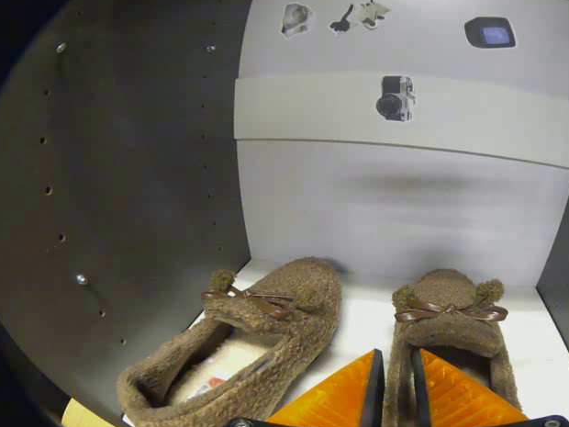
Depth to point <337, 126>, please. Give it in cm. Digits only.

24.5

From the camera's viewpoint, is the pale back wall at <401, 199> closer in than point <241, 136>? Write 1 for yes and 0 for no.

1

I want to know how far point <490, 178> is from the camera. Give it in cm. Digits only.

20.2

Could you figure out which of point <521, 119> and point <459, 425> is farther away?

point <521, 119>

What's the z-distance of point <260, 232> from the camera? Give it in cm. Digits only.

32.7

How far away from the viewer does point <538, 161> sit? Give it in cm. Digits only.

17.7

